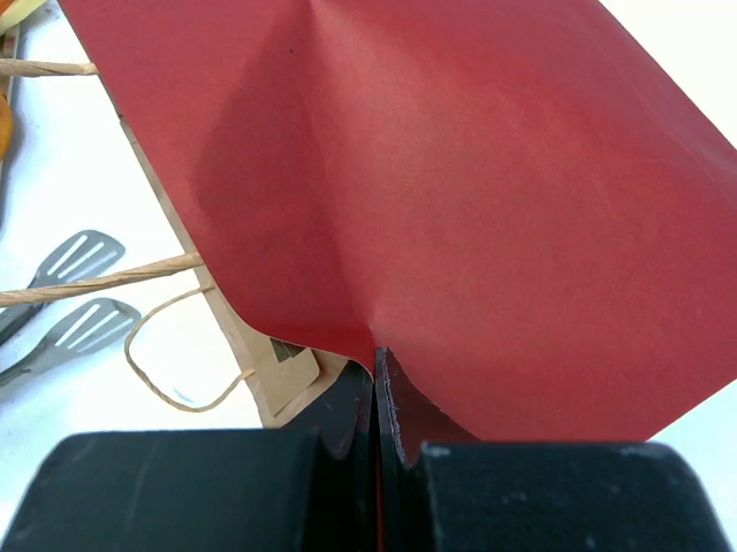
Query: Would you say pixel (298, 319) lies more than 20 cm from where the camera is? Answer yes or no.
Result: no
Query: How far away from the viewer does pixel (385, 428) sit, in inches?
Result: about 3.3 in
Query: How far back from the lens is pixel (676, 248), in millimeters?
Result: about 169 mm
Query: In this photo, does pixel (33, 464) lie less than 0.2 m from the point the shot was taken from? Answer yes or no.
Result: no
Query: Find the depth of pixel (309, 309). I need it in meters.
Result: about 0.135 m
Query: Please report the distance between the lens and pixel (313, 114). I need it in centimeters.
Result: about 15.0 cm
